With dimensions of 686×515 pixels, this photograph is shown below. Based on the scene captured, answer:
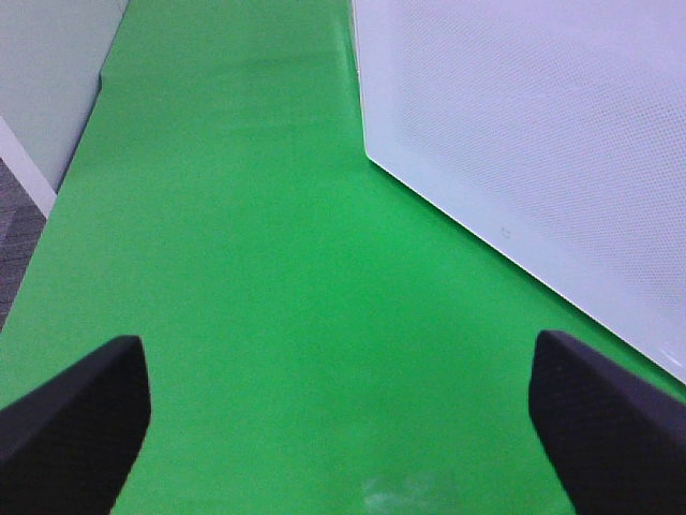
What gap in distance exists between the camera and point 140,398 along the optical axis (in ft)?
0.382

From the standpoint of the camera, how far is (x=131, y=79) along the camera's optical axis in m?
0.718

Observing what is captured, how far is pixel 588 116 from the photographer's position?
311 millimetres

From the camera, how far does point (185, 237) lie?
510 mm

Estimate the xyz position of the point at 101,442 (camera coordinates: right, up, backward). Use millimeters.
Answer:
(-44, -39, -99)

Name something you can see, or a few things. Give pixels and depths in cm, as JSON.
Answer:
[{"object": "pale wall", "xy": [48, 64], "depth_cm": 60.8}]

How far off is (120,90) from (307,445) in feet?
1.793

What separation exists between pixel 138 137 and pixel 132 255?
7.48 inches

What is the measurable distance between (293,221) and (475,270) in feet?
0.580

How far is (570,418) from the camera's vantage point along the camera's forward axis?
0.104 m

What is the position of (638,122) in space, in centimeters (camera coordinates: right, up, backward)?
(16.1, 6.0, -28.9)

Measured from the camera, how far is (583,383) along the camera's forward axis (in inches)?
3.89

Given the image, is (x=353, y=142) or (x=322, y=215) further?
(x=353, y=142)

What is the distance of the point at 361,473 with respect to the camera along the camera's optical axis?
0.344 meters

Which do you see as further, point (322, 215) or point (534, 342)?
point (322, 215)

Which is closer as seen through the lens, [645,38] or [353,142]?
[645,38]

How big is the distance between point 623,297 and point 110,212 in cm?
46.9

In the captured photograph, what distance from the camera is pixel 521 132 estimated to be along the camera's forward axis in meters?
0.359
